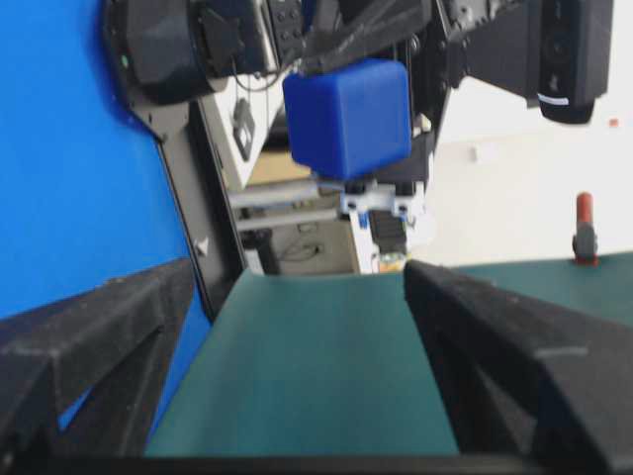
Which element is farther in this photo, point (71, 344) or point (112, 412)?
point (112, 412)

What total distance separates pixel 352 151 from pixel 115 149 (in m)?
0.476

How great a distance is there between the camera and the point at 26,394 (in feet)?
0.271

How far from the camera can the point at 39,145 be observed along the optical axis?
1.808 ft

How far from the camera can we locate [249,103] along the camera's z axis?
1.313m

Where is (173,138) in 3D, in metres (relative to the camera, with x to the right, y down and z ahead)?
(-0.178, -0.139, 0.827)

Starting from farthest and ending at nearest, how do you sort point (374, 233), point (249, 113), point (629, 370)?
point (374, 233), point (249, 113), point (629, 370)

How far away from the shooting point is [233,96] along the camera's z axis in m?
1.232

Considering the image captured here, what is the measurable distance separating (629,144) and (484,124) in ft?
2.318

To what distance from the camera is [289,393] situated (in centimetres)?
74.3

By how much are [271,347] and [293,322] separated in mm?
64

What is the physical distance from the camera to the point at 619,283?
0.839 m

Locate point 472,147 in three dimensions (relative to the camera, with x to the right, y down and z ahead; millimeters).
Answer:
(832, -509, 3337)

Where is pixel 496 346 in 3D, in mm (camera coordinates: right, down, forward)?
(31, 17, 108)

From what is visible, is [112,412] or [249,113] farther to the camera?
[249,113]

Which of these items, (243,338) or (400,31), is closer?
(400,31)

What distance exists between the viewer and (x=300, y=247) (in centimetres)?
364.3

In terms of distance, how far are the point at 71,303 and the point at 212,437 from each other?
0.604 metres

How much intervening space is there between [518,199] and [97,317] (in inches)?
135.37

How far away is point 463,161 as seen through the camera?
11.067 ft

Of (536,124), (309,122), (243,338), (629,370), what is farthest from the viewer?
(536,124)

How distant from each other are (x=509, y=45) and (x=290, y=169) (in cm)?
246.9

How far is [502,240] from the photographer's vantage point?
342.2 cm
